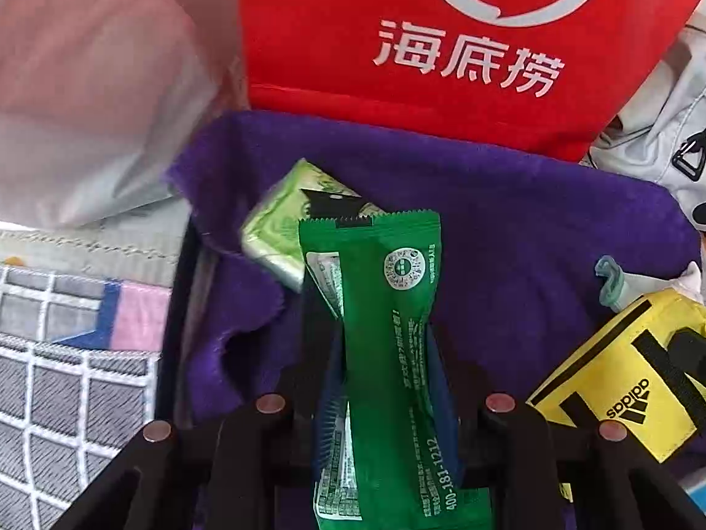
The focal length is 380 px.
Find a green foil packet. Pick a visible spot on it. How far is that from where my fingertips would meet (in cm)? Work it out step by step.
Where the fingertips would meet: at (382, 335), depth ~ 13.1 cm
Green foil packet: at (267, 235), depth ~ 16.4 cm
Forward = object depth - fingertip depth = 16.4 - 13.1 = 3.3 cm
Right of the fingertips ~ -5.1 cm
Down from the fingertips ~ -3.5 cm
Straight-line distance = sqrt(forward**2 + right**2 + down**2) = sqrt(3.3**2 + (-5.1)**2 + (-3.5)**2) = 7.0 cm
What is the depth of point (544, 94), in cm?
18.4
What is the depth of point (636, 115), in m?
0.222
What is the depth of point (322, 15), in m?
0.147
